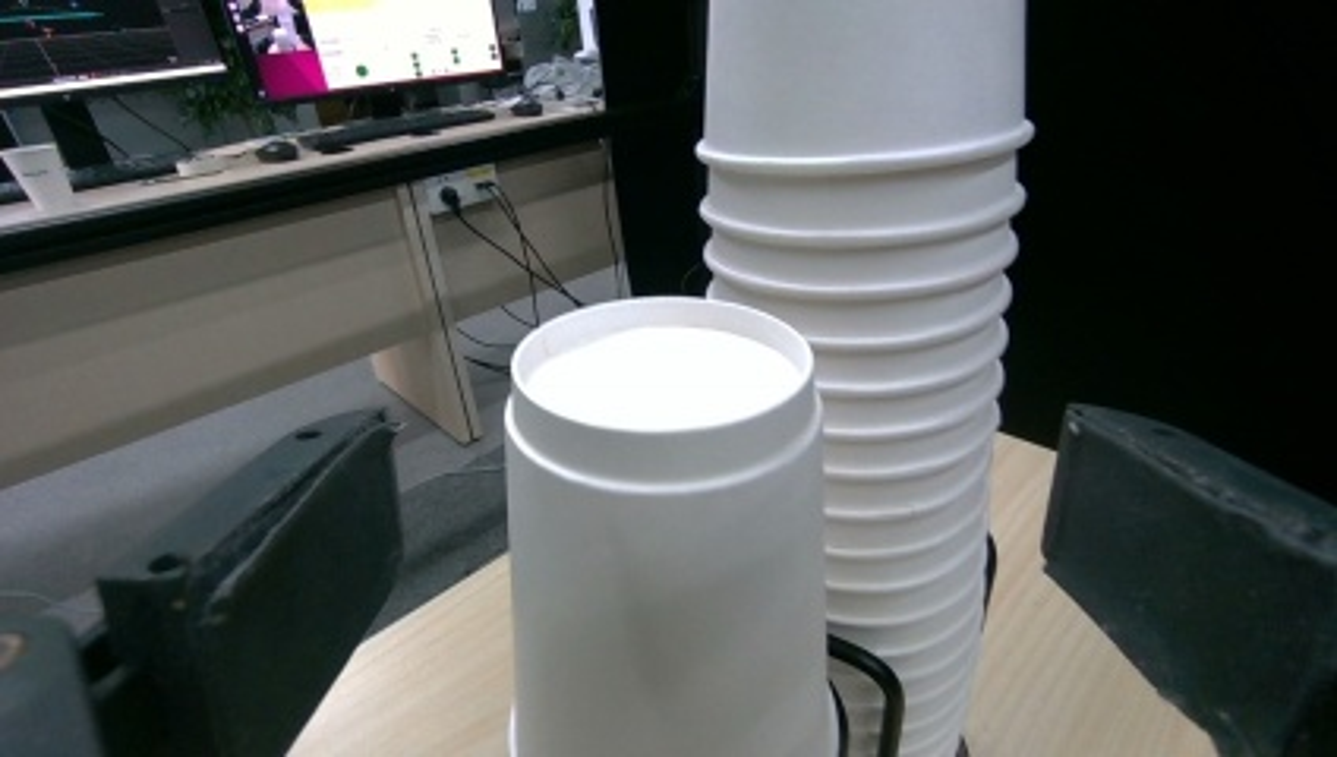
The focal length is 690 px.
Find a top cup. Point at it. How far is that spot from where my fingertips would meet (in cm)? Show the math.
Where the fingertips would meet: at (727, 424), depth: about 11.4 cm
Top cup: at (663, 522), depth: about 11.4 cm
Forward = object depth - fingertip depth = 11.4 - 11.4 = 0.0 cm
Right of the fingertips: about -1.0 cm
Down from the fingertips: about 1.6 cm
Distance = sqrt(forward^2 + right^2 + down^2) = sqrt(0.0^2 + (-1.0)^2 + 1.6^2) = 1.9 cm
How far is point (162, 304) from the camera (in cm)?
126.0
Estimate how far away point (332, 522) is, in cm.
7.5
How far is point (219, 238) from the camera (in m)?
1.282
